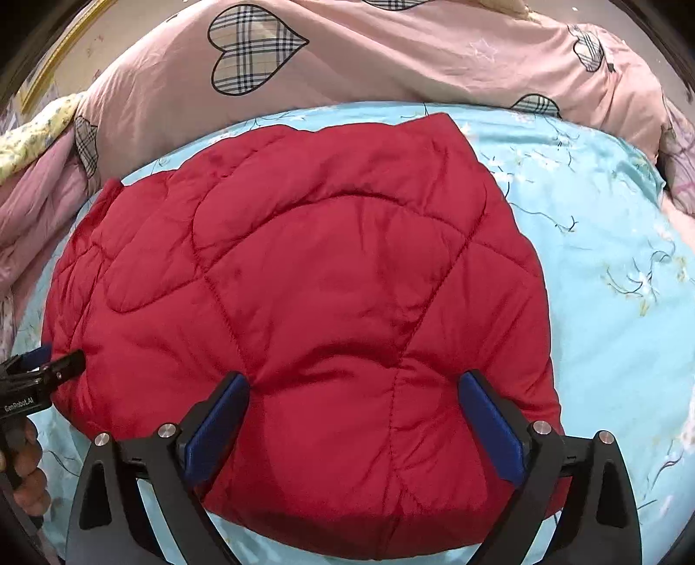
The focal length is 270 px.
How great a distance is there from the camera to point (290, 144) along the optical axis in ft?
0.572

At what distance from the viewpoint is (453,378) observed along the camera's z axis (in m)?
0.101

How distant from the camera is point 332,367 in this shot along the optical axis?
0.319 ft

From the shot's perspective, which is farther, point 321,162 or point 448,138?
point 448,138

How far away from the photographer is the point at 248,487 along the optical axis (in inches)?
3.20

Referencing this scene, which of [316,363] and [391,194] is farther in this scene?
[391,194]

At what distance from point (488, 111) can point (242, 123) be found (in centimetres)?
48.4

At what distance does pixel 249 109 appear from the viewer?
40.5cm

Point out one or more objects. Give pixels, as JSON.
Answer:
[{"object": "pink duvet", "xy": [391, 57]}, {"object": "sheet", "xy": [608, 260]}]

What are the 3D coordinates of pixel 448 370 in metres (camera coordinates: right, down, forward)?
(0.039, 0.030, 0.101)

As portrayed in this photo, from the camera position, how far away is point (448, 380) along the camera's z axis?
10.1 cm

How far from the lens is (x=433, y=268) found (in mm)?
110

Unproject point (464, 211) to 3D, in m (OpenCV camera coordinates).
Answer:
(0.058, -0.044, 0.125)

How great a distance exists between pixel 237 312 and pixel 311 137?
5.66 inches

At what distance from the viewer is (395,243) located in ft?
0.375

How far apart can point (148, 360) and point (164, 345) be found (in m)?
0.012

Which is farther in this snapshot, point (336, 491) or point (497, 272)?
point (497, 272)

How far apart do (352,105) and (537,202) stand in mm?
365
